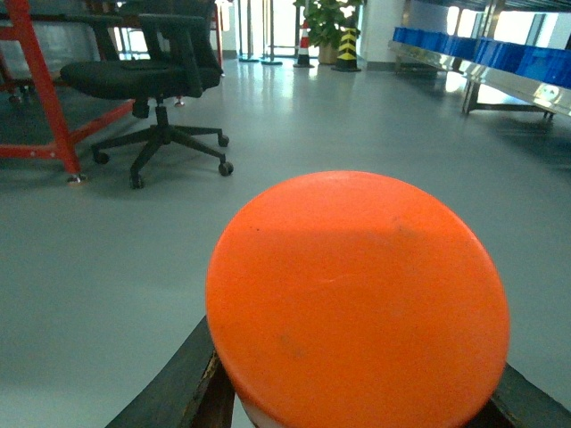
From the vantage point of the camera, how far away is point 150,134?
162.8 cm

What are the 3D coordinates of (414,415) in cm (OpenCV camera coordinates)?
(2.0, 3.2, 5.9)

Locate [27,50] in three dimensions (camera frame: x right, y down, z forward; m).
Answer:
(-0.906, -0.592, 1.234)

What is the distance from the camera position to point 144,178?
154.9 cm

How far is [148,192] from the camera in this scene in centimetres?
143.9

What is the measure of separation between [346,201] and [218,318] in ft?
0.100

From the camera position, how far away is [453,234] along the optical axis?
0.200 feet

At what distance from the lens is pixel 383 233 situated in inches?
2.55

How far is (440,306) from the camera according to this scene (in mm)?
60

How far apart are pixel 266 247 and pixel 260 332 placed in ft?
0.047

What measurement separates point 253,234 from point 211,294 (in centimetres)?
1.3

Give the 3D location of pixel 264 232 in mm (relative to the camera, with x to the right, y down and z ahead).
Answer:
(-5, 2, 64)

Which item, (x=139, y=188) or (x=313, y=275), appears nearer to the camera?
(x=313, y=275)

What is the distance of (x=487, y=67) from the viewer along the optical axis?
2128 millimetres

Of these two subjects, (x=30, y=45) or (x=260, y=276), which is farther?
(x=30, y=45)

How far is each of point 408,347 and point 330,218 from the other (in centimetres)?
2.6

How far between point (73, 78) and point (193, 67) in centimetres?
44.7

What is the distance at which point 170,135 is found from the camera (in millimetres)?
1623

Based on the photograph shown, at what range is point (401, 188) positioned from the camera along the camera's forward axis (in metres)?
0.066

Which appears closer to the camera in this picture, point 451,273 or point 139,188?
point 451,273
